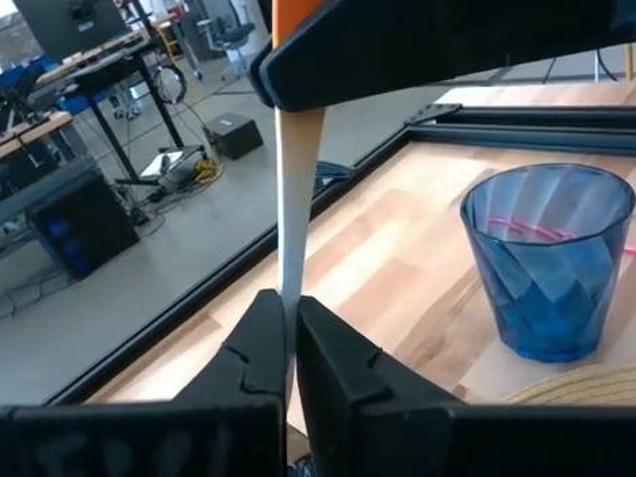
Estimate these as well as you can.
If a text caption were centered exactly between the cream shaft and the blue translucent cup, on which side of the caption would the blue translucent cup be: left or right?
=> Right.
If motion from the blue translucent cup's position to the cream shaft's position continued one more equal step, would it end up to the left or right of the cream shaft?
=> Left.
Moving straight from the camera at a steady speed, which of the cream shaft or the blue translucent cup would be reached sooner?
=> The cream shaft.
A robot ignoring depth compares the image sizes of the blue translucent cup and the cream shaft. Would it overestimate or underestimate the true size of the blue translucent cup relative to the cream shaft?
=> Underestimate.
